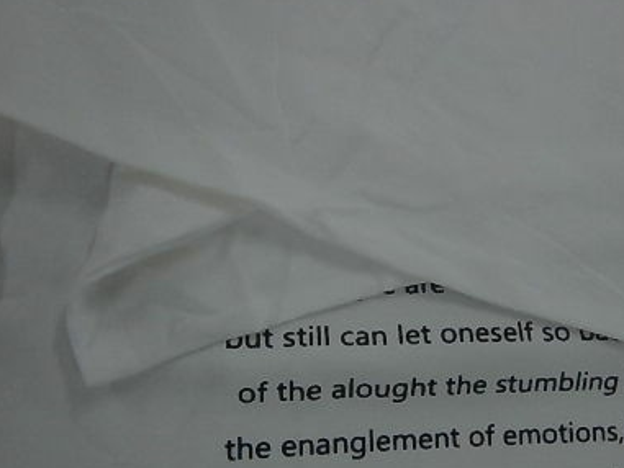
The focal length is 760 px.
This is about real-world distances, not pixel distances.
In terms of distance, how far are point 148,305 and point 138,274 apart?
0.013 meters

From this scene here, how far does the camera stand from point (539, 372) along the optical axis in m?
0.317

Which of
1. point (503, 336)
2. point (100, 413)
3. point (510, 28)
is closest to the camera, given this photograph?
point (100, 413)

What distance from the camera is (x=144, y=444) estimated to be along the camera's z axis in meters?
0.297

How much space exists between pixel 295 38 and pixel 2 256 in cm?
14.8

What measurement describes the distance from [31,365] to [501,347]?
18.8 centimetres

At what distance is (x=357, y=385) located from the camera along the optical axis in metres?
0.310

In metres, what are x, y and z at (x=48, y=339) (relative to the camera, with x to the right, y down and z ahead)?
(-0.100, 0.041, 0.301)

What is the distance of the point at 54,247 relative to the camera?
12.09 inches

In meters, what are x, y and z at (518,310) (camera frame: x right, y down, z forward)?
(0.089, 0.033, 0.322)

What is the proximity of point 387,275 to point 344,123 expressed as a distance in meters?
0.068

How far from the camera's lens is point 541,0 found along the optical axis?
349mm

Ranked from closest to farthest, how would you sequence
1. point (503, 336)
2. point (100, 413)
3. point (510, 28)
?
point (100, 413) → point (503, 336) → point (510, 28)

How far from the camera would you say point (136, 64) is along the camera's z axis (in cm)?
32.4

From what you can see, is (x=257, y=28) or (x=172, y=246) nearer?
(x=172, y=246)

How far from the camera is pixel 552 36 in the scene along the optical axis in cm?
34.6

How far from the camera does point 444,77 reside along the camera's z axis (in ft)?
1.107

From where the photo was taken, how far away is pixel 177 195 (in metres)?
0.316

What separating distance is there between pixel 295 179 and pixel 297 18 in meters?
0.071

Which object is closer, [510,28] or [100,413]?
[100,413]

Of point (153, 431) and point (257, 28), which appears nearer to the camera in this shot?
point (153, 431)

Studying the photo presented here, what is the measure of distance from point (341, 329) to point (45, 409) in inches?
4.61

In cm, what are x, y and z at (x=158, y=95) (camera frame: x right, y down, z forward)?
(-6.2, -5.6, 32.3)
